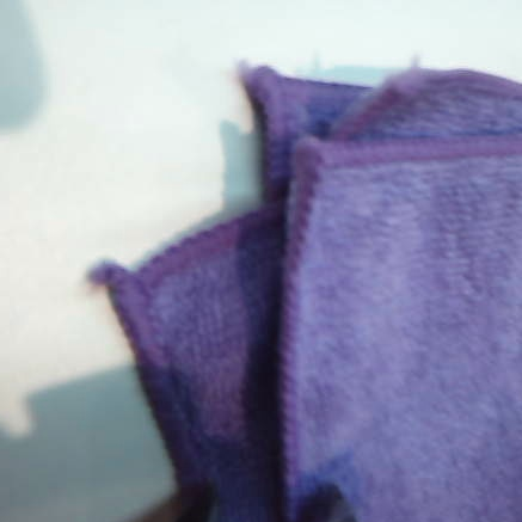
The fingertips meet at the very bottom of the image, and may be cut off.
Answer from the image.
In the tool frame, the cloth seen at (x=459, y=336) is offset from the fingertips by 43 millimeters right, 2 millimeters up and 50 millimeters forward.
